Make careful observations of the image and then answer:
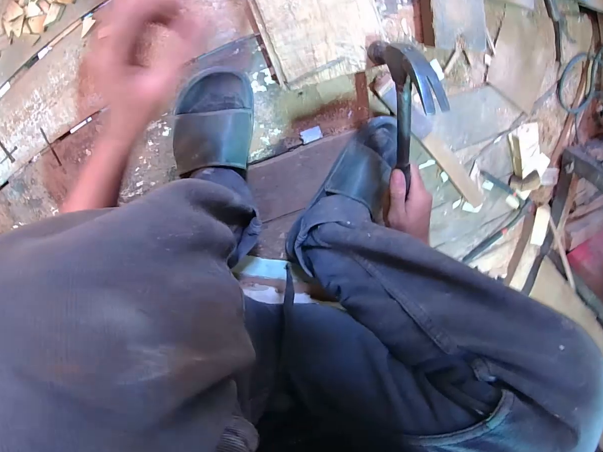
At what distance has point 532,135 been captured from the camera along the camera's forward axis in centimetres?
46.6

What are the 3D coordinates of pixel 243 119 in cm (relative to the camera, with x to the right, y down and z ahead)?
(-7.5, -13.8, 38.0)

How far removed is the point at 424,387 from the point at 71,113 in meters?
0.55

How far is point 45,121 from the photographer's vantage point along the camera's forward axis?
1.153 ft

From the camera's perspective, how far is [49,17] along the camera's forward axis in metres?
0.25

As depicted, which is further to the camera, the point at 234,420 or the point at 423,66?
the point at 423,66

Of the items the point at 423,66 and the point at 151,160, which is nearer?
the point at 423,66

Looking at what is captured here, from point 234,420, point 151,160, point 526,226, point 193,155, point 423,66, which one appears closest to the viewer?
point 234,420

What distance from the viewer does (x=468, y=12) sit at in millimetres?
295

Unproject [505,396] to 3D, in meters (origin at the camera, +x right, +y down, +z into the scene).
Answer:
(0.116, 0.100, 0.127)

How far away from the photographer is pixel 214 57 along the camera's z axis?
0.35 metres

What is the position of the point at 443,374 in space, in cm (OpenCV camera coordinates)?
(10.1, 10.6, 18.3)

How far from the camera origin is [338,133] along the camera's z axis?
0.44 m

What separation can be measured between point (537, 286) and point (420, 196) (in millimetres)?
637

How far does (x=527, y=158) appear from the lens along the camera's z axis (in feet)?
1.62

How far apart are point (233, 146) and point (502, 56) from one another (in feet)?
1.55

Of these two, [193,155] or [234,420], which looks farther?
[193,155]

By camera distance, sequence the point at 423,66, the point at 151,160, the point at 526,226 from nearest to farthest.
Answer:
the point at 423,66, the point at 151,160, the point at 526,226

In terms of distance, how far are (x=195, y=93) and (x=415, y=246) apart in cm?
31.9

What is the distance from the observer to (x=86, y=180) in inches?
8.81

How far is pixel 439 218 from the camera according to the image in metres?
0.58

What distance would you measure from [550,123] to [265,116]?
0.60 m

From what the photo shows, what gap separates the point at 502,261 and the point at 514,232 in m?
0.10
